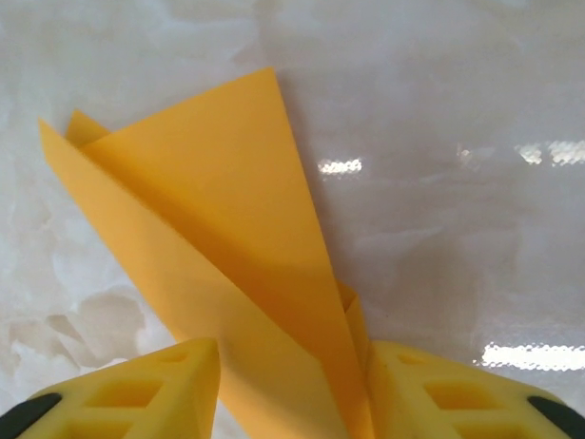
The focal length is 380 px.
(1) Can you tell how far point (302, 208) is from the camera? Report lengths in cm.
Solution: 9.2
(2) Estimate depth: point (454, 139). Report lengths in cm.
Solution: 8.3
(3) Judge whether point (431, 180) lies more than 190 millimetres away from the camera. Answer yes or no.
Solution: No
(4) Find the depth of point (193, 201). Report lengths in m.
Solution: 0.095
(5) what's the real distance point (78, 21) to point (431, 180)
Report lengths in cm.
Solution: 10.0
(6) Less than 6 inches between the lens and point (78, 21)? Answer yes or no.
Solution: Yes
